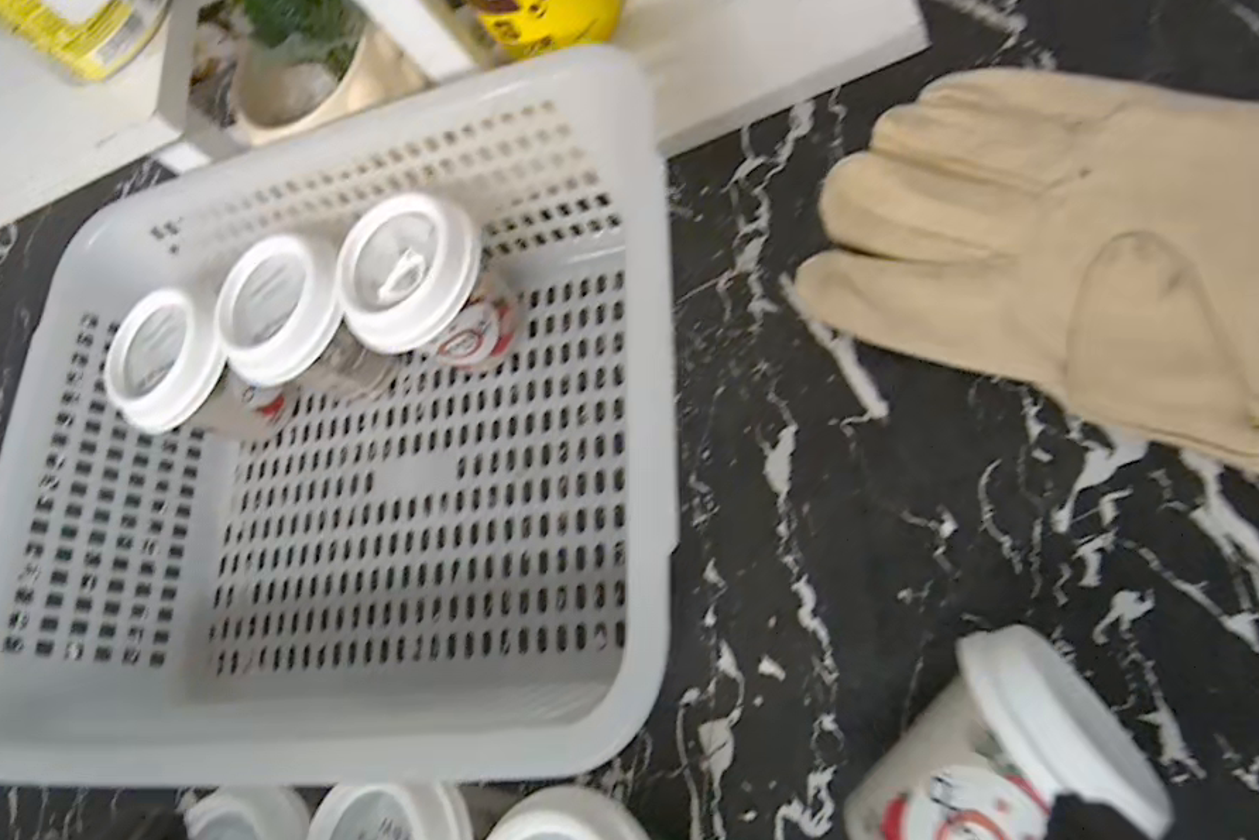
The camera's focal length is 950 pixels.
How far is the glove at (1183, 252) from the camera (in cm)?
37.2
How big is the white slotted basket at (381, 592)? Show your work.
Physical span ~ 26.9 cm
Edges: (300, 137), (313, 782)
Span in the image = sqrt((313 - 300)**2 + (782 - 137)**2) = 645 px
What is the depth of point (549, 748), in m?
0.30
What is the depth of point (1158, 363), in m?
0.35
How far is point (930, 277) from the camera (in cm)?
39.8
